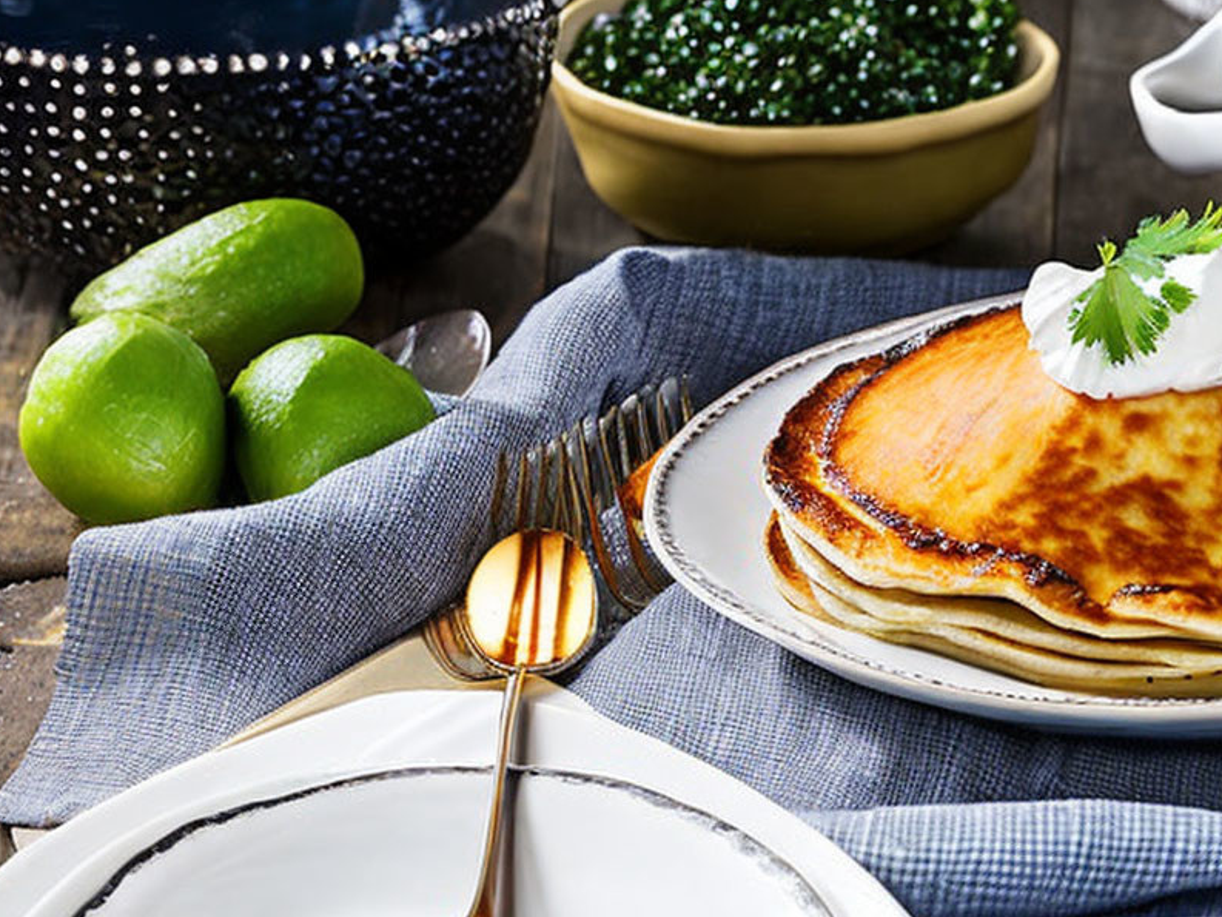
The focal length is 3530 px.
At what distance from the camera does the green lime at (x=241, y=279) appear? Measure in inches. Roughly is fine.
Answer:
The camera is 34 inches from the green lime at (x=241, y=279).
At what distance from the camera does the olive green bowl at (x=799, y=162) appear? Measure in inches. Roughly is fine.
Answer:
The camera is 36 inches from the olive green bowl at (x=799, y=162).
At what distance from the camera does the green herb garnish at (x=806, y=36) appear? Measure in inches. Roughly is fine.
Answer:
The camera is 37 inches from the green herb garnish at (x=806, y=36).
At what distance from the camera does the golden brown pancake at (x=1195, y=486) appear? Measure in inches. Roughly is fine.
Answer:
The camera is 28 inches from the golden brown pancake at (x=1195, y=486).
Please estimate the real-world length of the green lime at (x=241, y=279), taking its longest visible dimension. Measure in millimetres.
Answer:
Approximately 71 millimetres.
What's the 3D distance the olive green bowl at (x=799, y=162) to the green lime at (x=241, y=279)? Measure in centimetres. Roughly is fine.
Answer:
My estimate is 16 centimetres.
